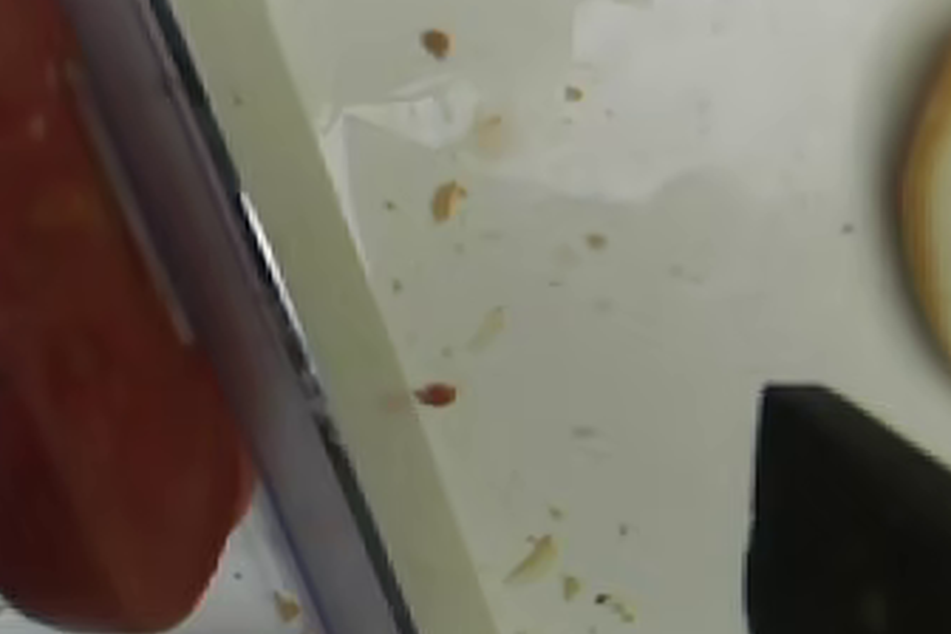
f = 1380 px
**Question:** Is the separation between the upright tomato slices and the tool tip below 0.025 meters? True or false?
**Answer:** false

**Question:** From the jaws, how far left or right is the tray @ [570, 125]? No need to be exact. Tell me briefly.
**Answer:** Roughly 0.03 meters right for the tray.

**Question:** How far forward along the tool axis does the tray sit relative to the gripper's fingertips? No need to be exact. Tell me briefly.
**Answer:** 0.08 meters in the pointing direction.

